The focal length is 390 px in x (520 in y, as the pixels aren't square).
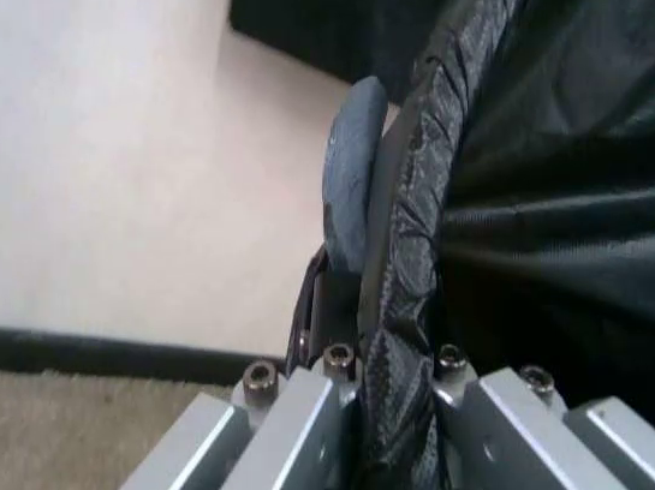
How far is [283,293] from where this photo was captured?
1.918ft

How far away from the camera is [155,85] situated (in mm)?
421

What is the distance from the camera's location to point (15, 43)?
37.2 centimetres

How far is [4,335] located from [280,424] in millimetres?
567

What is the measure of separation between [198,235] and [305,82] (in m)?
0.20

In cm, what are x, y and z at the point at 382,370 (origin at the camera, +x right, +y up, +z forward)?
(1.3, -2.2, 9.1)

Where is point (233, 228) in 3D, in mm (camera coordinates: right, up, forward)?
(-123, 16, 519)

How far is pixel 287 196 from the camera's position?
51.9cm

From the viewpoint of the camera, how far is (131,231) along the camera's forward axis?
0.48m

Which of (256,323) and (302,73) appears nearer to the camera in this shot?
(302,73)

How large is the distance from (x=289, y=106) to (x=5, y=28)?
27.0cm

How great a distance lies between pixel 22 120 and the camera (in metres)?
0.40

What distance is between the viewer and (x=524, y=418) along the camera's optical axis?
72mm

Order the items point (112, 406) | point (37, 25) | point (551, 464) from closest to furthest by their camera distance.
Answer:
point (551, 464) < point (37, 25) < point (112, 406)

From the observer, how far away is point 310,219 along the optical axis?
0.54 metres

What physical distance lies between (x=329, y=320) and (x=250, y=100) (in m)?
0.38

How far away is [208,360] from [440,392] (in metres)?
0.56

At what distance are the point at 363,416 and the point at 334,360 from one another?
13 millimetres

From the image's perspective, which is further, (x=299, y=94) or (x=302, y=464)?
(x=299, y=94)

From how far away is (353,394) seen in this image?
3.61 inches

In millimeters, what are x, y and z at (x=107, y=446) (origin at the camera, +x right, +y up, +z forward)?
(-280, -192, 495)

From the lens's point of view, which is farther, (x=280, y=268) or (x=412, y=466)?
(x=280, y=268)

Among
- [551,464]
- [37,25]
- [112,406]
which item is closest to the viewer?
[551,464]
